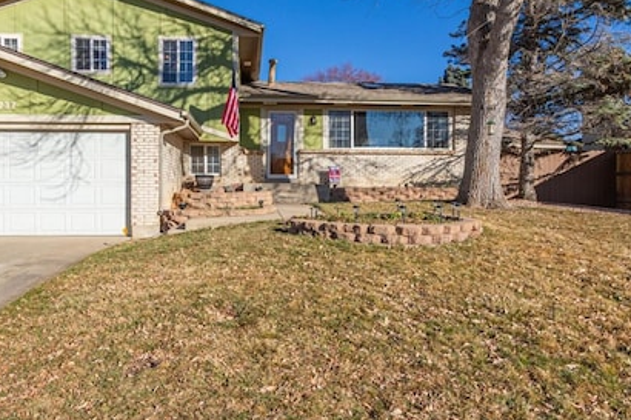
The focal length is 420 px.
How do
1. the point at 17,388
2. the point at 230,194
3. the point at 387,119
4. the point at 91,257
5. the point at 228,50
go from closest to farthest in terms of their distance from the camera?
1. the point at 17,388
2. the point at 91,257
3. the point at 230,194
4. the point at 228,50
5. the point at 387,119

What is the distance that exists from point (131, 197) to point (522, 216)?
773 centimetres

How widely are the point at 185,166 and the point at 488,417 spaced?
37.7 feet

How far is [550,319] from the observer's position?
13.5ft

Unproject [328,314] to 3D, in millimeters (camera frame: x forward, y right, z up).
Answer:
(4025, 95, -960)

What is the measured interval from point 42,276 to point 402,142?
1197 centimetres

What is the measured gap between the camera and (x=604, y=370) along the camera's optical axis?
3.39m

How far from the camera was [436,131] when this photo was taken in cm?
1503

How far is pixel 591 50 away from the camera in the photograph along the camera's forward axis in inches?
537

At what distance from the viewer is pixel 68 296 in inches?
179

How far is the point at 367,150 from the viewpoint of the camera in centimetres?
1455

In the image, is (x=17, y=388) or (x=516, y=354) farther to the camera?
(x=516, y=354)

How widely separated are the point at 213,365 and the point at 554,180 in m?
15.7

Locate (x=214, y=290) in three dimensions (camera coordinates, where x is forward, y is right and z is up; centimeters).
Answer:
(459, -112, -87)

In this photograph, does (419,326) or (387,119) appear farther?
(387,119)

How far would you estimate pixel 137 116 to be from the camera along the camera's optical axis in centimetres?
852

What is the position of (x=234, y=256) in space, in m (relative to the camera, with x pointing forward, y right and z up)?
(5.83, -1.15, -0.63)

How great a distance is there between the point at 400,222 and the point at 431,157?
9.03 m

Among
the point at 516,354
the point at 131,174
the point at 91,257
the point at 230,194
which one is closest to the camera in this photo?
the point at 516,354

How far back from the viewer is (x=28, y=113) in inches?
320

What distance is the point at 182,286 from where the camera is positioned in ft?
15.5

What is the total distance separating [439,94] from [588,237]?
9.27 metres
